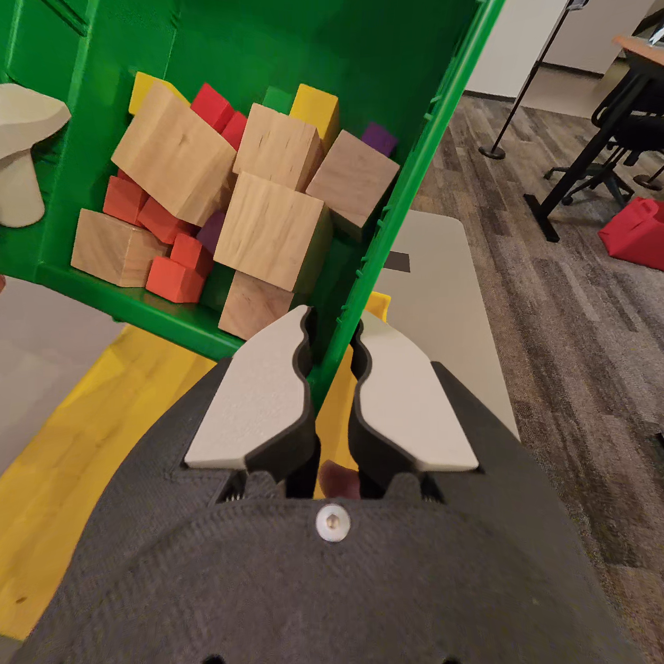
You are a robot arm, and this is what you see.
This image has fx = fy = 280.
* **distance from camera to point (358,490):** 0.194 m
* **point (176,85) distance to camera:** 0.181 m
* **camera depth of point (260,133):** 0.148 m
